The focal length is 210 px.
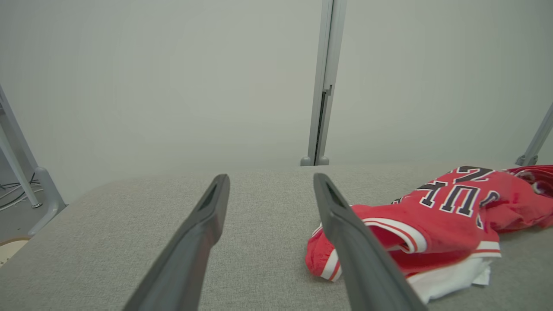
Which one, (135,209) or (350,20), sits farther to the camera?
(350,20)

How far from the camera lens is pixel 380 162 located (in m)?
0.874

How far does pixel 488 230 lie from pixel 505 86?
3.015ft

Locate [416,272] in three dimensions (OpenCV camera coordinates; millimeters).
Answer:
(146, 112, 217)

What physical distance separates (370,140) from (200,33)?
681 mm

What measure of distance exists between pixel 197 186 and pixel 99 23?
572mm

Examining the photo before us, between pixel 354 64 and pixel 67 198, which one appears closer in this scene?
pixel 354 64

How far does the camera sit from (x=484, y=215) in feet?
0.760

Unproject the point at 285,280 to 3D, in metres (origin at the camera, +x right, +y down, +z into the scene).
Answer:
(0.009, 0.123, 0.227)

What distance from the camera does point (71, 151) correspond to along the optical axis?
705 millimetres

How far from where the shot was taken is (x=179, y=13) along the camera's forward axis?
57.1 centimetres

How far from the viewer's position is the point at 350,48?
2.172 ft

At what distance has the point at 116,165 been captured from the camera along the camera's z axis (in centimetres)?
75.0

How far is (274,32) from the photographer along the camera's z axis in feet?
2.038

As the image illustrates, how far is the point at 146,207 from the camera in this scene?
0.342 metres

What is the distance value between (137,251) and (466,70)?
3.502 feet

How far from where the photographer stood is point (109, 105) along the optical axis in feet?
2.145

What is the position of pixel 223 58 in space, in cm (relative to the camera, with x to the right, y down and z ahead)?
(-16.3, -32.4, 63.7)

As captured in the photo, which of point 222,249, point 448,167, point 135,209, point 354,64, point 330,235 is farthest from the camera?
point 354,64

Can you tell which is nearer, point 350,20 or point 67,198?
point 350,20

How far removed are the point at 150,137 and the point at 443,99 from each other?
3.491ft

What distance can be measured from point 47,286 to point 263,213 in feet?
0.866

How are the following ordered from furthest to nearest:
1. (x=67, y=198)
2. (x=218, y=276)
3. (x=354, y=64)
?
(x=67, y=198) > (x=354, y=64) > (x=218, y=276)
